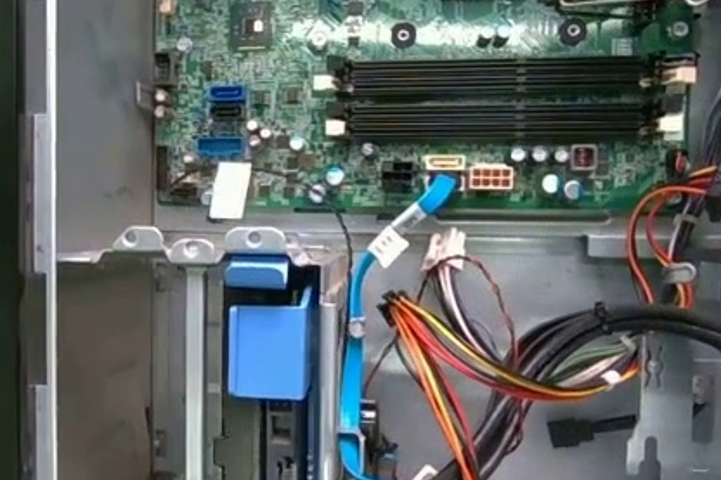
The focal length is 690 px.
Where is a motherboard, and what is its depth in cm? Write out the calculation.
Position in the image: (392, 11)
Edge pixels: (158, 26), (695, 26)
Apparent size = 695 - 158 = 537 px
True size ≈ 24.6 cm
Depth = focal length · true size / apparent size = 690 · 24.6 / 537 = 31.6 cm
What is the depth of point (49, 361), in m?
0.194
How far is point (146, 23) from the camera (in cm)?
33.3
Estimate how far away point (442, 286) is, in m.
0.313
